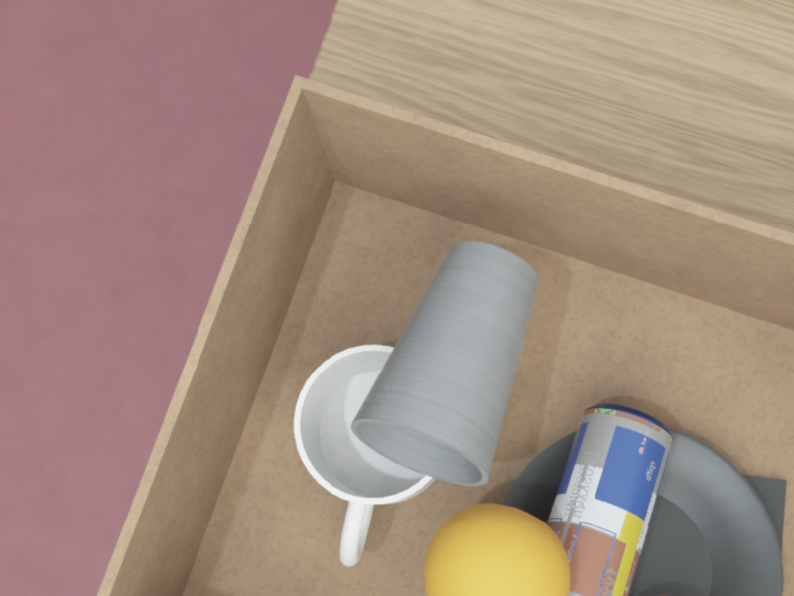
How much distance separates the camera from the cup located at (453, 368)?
I'd estimate 546 mm.
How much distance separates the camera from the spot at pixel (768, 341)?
I'd estimate 702 mm.
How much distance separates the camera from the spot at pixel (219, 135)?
I'd estimate 1641 mm.
